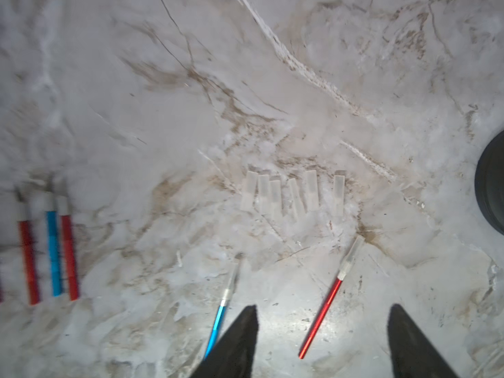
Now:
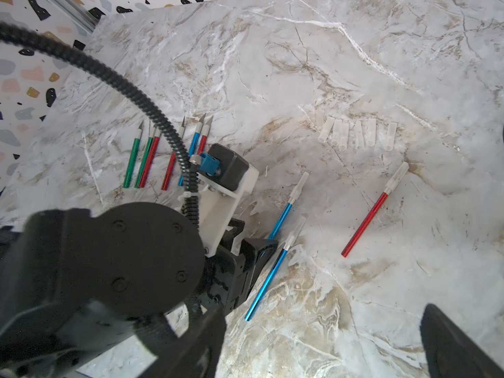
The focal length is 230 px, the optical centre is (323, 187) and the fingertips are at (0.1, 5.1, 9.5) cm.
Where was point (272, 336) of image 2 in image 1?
out of view
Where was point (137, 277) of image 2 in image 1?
out of view
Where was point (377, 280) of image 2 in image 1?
[342, 373]
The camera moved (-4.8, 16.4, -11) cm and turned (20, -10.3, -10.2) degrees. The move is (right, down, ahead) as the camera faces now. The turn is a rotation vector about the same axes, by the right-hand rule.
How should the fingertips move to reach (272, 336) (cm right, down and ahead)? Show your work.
In image 1: out of view, so can't triangulate
Estimated depth ≈ 28.6 cm
Right of the camera ≈ -6.4 cm
Down from the camera ≈ 17.3 cm
Offset = (right, down, depth) - fingertips = (-6.4, 17.3, 28.6) - (0.1, 5.1, 9.5) = (-6.5, 12.2, 19.1) cm
Between the fingers? no
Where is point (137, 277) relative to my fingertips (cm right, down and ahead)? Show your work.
In image 1: out of view, so can't triangulate
Estimated depth ≈ 11.0 cm
Right of the camera ≈ -8.9 cm
Down from the camera ≈ 4.0 cm
Offset = (right, down, depth) - fingertips = (-8.9, 4.0, 11.0) - (0.1, 5.1, 9.5) = (-9.0, -1.1, 1.5) cm
Between the fingers? no
